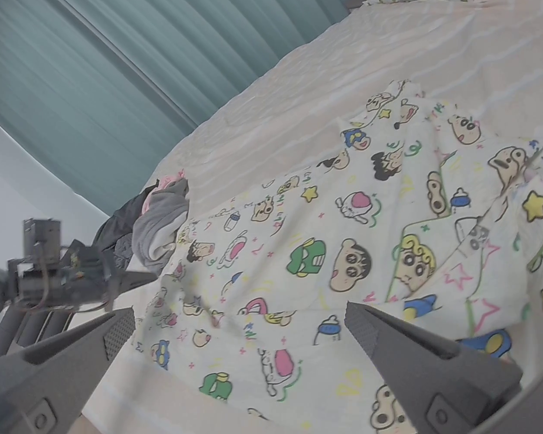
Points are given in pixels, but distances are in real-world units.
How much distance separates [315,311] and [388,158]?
19.6 cm

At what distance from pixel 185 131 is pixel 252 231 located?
1542mm

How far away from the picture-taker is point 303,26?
3.664 feet

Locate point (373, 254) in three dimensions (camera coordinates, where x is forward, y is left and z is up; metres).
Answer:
(0.207, -0.097, -0.036)

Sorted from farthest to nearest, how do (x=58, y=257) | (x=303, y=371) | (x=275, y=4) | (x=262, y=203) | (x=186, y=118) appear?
1. (x=186, y=118)
2. (x=275, y=4)
3. (x=262, y=203)
4. (x=58, y=257)
5. (x=303, y=371)

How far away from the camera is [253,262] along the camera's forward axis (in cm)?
28.2

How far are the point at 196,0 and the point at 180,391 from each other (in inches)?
67.40

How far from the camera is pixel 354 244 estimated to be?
22.5cm

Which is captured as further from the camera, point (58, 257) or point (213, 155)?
point (213, 155)

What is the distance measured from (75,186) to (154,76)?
5.284 feet

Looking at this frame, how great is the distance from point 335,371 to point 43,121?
100.96 inches

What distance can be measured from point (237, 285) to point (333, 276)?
4.74 inches

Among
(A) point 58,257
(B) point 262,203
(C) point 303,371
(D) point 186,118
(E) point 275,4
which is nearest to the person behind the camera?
(C) point 303,371

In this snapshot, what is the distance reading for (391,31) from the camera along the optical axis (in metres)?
0.454

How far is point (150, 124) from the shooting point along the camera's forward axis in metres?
1.503

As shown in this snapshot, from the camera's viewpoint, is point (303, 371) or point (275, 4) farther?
point (275, 4)

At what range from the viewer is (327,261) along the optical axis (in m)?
0.240

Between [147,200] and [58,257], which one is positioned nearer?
[58,257]

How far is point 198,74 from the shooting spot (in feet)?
4.222

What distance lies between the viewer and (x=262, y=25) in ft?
3.616

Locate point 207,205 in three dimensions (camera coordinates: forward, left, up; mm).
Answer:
(511, 149, 26)

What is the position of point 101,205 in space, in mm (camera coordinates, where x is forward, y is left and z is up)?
(2088, 1906, 102)

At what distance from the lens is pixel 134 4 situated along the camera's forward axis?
877mm
